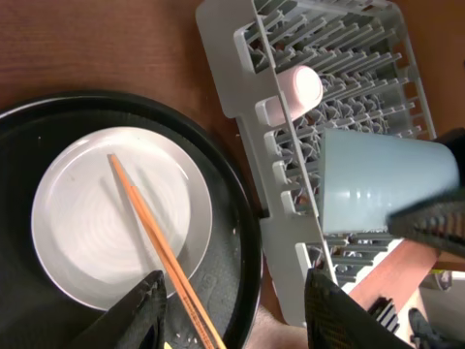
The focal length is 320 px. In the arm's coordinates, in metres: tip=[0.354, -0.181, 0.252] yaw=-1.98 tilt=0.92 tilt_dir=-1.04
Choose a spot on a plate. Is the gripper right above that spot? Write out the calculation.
Plate: pixel (94, 247)
Where the gripper would land: (69, 261)
Offset right in the image: about 0.022 m
Offset up in the image: about 0.013 m
Image right, in the arm's axes = (cos(yaw), sin(yaw)) = (cos(-1.98), sin(-1.98)) = (-0.398, -0.917)
Image up, in the arm's axes = (-sin(yaw), cos(yaw)) = (0.917, -0.398)
Move = offset right * image right + offset up * image up = 0.022 * (-0.398, -0.917) + 0.013 * (0.917, -0.398) = (0.003, -0.025) m
Goal = tip + move = (0.354, -0.181) + (0.003, -0.025) = (0.357, -0.206) m
Distance to move = sqrt(0.003^2 + (-0.025)^2) = 0.025 m
Lined up (within 0.02 m)? 0.025 >= 0.02, so no
